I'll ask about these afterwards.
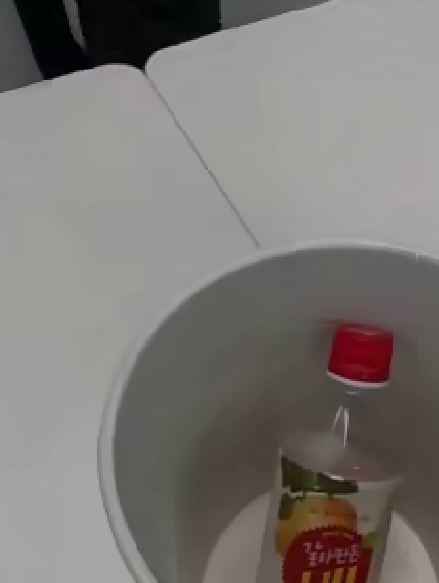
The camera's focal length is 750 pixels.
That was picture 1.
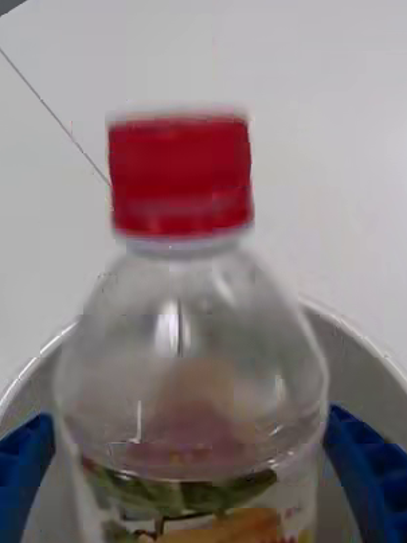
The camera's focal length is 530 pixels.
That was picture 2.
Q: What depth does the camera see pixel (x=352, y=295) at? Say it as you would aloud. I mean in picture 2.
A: Four hundred eighty-three millimetres.
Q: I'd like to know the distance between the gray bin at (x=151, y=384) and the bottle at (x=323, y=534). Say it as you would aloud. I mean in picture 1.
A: One hundred nineteen millimetres.
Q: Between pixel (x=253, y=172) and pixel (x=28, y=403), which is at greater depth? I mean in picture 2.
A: Pixel (x=253, y=172).
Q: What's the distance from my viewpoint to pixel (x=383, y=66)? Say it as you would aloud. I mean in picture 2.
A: Five hundred eighty-five millimetres.
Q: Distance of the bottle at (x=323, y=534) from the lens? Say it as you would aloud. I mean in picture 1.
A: Three hundred sixty-eight millimetres.
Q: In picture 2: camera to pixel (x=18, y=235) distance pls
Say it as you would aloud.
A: Five hundred twenty-six millimetres.
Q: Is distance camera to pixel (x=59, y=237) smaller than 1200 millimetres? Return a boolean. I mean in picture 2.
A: True
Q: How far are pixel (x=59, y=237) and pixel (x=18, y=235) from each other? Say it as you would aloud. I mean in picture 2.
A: Forty-four millimetres.
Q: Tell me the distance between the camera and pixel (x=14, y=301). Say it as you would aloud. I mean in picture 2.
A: Four hundred ninety-nine millimetres.
